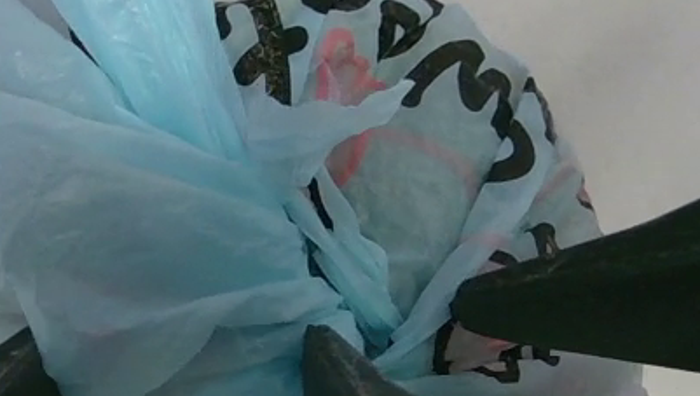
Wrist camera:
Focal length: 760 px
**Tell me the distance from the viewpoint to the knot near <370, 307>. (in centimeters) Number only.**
16.0

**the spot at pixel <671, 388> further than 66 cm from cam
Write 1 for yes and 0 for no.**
0

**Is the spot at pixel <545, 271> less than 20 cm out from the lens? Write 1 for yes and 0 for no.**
1

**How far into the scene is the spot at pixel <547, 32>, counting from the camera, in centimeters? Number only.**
32.3

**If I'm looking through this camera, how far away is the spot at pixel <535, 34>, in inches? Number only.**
12.7

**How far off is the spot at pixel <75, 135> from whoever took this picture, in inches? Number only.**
4.9

